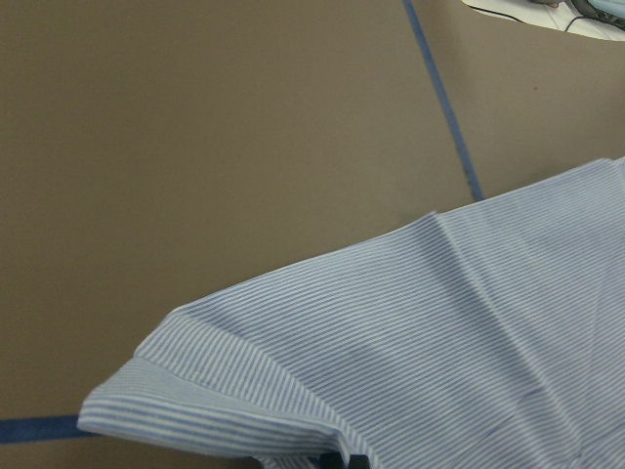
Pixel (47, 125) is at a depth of 28 cm.
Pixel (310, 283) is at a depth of 27 cm.
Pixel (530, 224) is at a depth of 35 cm.
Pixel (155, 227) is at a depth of 27 cm.
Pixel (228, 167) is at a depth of 30 cm.
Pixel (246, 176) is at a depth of 30 cm.
